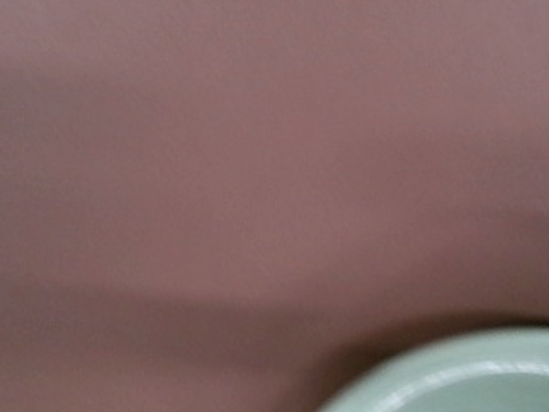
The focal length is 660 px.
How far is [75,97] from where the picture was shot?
9.61 inches

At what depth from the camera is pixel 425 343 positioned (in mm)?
256

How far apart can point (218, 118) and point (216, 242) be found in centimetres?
4.7

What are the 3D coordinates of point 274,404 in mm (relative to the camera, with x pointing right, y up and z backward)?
(0, -82, -268)

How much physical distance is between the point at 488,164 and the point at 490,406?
97 mm

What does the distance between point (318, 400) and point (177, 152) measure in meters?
0.115

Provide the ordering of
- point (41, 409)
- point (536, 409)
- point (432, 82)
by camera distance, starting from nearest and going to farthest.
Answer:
point (432, 82) < point (536, 409) < point (41, 409)

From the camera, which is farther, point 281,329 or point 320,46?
point 281,329

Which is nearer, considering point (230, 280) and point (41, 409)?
point (230, 280)

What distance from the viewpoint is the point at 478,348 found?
0.231 metres

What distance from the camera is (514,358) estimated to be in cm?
24.5

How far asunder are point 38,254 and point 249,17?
122 mm

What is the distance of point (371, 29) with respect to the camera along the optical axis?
0.229 meters

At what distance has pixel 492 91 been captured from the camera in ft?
0.755

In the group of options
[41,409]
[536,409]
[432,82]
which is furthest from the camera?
[41,409]

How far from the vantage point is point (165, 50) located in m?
0.237

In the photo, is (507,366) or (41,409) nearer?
(507,366)

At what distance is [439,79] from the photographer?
0.758 ft

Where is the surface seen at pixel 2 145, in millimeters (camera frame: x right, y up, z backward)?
(-101, 22, -251)

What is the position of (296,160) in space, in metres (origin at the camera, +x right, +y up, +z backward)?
(0.008, 0.016, -0.243)

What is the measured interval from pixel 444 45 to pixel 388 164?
46 millimetres

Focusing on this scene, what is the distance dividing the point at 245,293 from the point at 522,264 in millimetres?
107

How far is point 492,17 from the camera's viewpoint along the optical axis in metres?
0.224
